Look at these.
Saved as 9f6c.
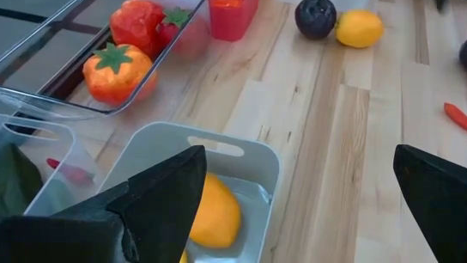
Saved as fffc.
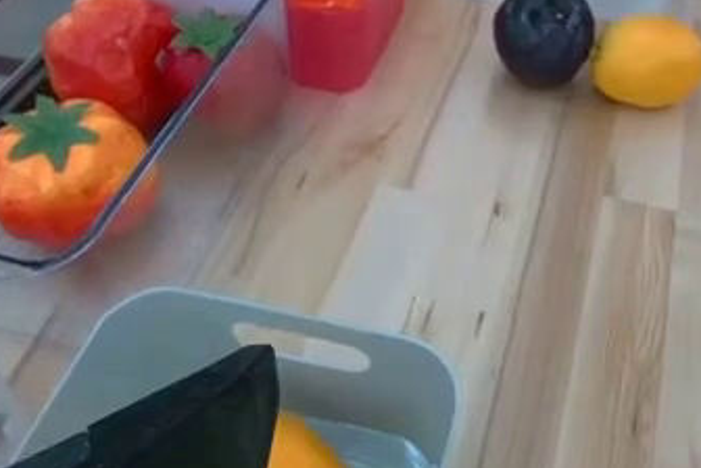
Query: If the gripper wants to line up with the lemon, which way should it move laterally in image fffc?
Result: right
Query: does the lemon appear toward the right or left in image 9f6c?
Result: right
